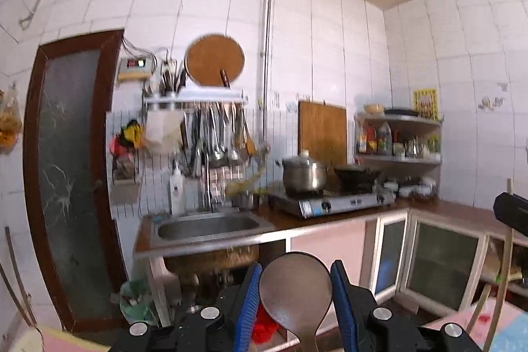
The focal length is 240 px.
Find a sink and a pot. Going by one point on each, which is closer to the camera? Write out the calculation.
Sink: pixel (207, 228), depth ~ 102.4 cm
Pot: pixel (305, 173), depth ~ 121.6 cm
Comparison: 102.4 < 121.6
Closer: sink
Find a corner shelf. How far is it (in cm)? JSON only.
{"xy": [401, 135], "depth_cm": 180.0}
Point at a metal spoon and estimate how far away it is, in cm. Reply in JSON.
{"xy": [295, 292], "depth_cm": 11.6}
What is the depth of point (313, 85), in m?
1.579
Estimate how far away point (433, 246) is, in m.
1.330
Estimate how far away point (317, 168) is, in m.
1.233
